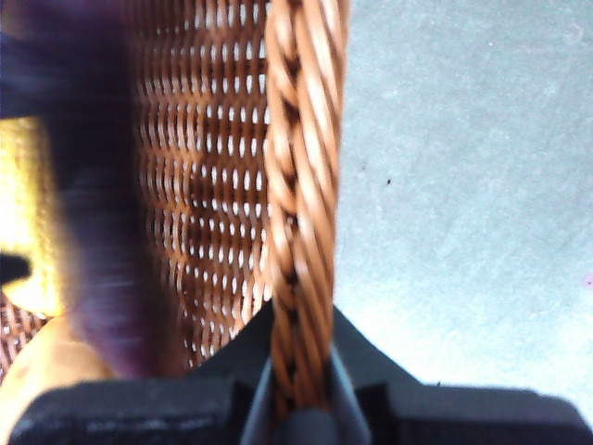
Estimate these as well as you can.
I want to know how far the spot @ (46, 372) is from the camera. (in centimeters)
18.5 cm
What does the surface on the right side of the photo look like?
It is a plain, pale grey surface with a few small specks.
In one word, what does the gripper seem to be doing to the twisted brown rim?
Grasping
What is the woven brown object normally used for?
It is normally used for holding or carrying things.
